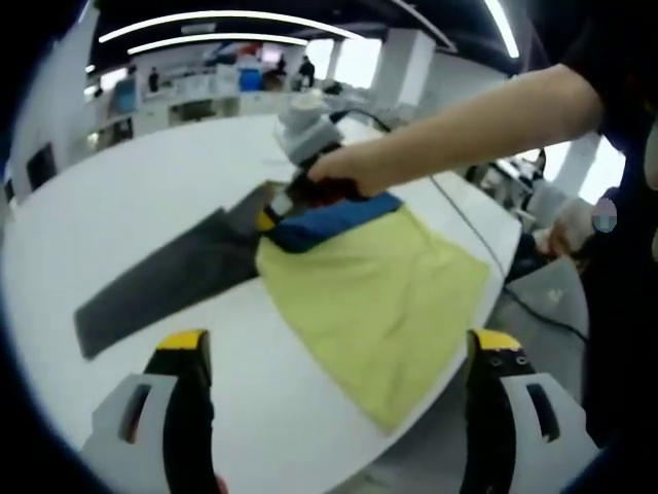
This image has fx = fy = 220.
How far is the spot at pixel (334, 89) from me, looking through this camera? It's about 2.61 meters away.
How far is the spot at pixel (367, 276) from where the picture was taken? Roughly 0.31 meters from the viewpoint.
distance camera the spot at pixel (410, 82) It's 3.40 meters away.
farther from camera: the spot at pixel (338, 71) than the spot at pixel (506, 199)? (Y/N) Y.
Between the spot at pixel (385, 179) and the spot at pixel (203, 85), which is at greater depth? It would be the spot at pixel (203, 85).
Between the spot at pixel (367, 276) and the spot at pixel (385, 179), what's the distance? They're about 0.14 meters apart.
